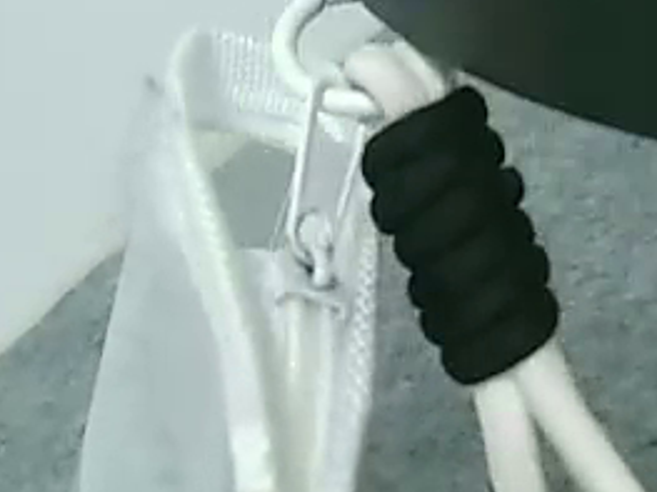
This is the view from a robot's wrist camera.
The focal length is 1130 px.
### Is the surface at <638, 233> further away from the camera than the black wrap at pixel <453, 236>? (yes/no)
Yes.

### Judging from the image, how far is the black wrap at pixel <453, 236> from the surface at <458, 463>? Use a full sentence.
Going straight from the black wrap at pixel <453, 236> to the surface at <458, 463> covers 19.1 cm.

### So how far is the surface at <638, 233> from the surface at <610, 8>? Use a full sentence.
Going straight from the surface at <638, 233> to the surface at <610, 8> covers 26.2 cm.

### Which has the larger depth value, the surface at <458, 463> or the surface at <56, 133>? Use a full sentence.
In terms of distance to the camera, between the surface at <458, 463> and the surface at <56, 133> the larger belongs to the surface at <56, 133>.

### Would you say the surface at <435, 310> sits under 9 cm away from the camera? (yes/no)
No.

